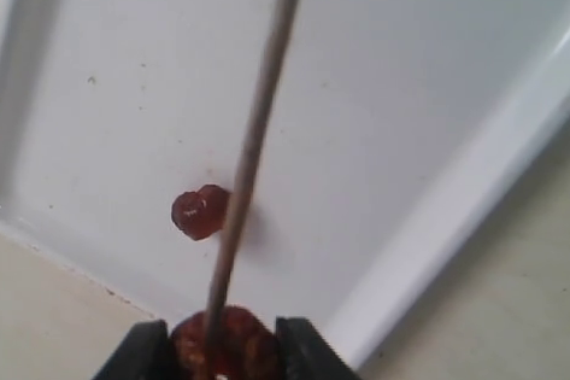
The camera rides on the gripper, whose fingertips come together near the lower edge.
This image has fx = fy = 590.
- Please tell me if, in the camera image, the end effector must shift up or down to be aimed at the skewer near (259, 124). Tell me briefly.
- I'd say up.
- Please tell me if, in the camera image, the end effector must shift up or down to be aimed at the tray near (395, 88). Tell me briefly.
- I'd say up.
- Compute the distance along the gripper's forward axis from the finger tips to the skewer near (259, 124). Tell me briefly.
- 11.5 centimeters along the approach axis.
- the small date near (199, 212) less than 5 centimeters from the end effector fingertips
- No
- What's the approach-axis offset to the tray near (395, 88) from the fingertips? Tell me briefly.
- Approximately 10.5 centimeters.
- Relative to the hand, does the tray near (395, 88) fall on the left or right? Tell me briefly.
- For the tray near (395, 88), it's right.
